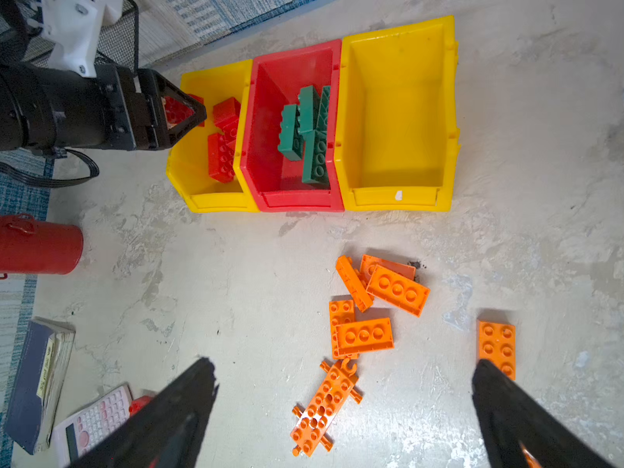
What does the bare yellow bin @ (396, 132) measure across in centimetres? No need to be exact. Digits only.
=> 12
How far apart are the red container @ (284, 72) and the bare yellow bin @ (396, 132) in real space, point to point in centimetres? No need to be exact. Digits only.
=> 16
